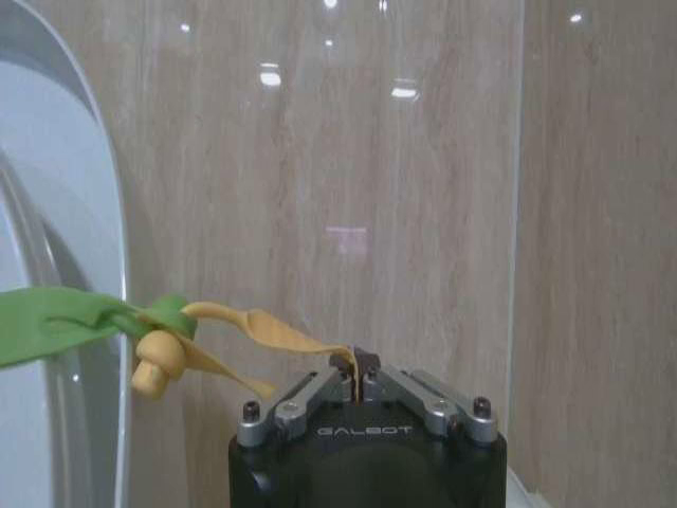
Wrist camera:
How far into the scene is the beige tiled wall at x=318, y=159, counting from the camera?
0.434 metres
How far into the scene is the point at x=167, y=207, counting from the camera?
0.425 metres
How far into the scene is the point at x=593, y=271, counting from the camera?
0.356 metres
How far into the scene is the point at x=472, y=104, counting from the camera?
0.445 metres
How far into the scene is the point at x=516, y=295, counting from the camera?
0.430 metres
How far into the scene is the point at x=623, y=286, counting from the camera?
0.323 metres
